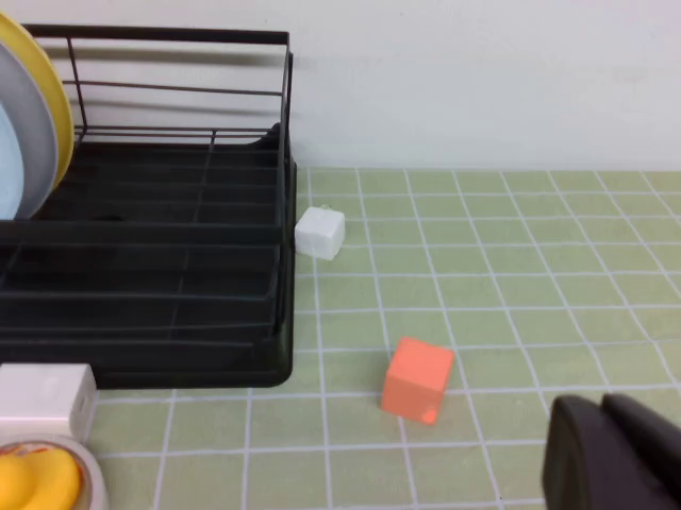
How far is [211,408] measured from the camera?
442 millimetres

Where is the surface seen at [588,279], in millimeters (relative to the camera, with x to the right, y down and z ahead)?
(230, 10, 596)

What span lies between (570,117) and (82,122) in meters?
0.525

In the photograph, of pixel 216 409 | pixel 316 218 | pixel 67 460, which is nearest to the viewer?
pixel 67 460

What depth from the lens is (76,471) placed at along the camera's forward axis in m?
0.373

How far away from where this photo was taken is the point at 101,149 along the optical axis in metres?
0.662

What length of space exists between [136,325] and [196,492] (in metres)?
0.126

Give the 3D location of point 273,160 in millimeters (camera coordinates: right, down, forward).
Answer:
(-66, -113, 670)

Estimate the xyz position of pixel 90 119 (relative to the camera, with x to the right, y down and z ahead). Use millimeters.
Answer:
(-261, -158, 687)

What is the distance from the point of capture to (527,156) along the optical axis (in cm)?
74.3

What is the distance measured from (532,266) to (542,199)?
124 millimetres

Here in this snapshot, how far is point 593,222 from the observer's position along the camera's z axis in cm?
67.1

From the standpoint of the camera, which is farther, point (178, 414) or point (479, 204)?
point (479, 204)

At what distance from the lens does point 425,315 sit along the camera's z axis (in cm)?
53.7

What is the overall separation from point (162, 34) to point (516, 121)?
1.245ft

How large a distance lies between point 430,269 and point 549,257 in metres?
0.122

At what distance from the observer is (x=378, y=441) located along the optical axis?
1.428 ft

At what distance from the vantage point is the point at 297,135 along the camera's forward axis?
0.707m

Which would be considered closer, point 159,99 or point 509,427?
point 509,427

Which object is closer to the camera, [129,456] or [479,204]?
[129,456]

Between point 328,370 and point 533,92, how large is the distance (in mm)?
400

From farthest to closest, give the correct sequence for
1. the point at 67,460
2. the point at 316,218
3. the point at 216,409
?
the point at 316,218 → the point at 216,409 → the point at 67,460

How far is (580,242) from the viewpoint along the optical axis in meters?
0.640
